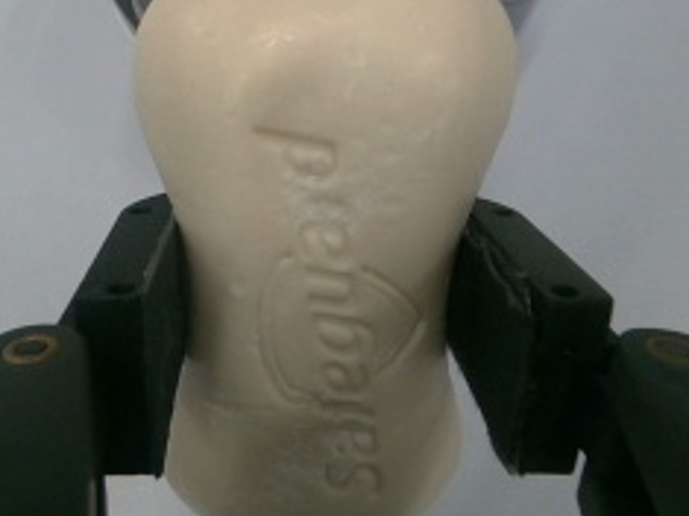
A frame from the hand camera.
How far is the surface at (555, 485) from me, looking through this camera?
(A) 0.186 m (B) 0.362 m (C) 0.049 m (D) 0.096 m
A
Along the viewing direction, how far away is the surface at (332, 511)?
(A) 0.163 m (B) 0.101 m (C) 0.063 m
B
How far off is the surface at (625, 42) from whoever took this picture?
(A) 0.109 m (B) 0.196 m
B
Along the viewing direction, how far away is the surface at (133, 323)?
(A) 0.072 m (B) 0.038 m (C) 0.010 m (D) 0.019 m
A
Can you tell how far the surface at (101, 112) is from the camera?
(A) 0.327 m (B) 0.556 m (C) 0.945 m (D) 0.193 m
D
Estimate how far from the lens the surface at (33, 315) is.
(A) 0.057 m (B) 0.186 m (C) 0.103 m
B
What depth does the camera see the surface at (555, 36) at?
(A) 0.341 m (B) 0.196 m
B
